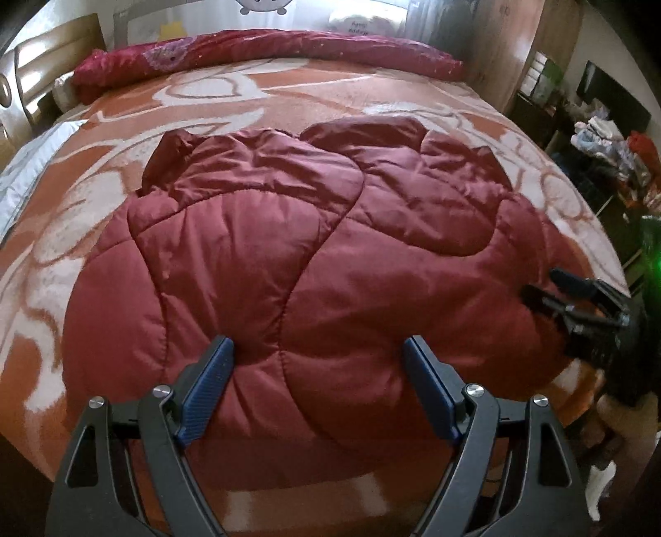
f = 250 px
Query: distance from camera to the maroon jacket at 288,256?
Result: The depth is 130 mm.
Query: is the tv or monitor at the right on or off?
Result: looks off
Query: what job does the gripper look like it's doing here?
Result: folding a quilted garment
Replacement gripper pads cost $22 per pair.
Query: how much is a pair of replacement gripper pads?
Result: A pair of replacement gripper pads costs $22.
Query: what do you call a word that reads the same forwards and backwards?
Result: It's called a palindrome.
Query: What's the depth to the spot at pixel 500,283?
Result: The depth is 138 mm.
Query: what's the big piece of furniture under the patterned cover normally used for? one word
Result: sleeping
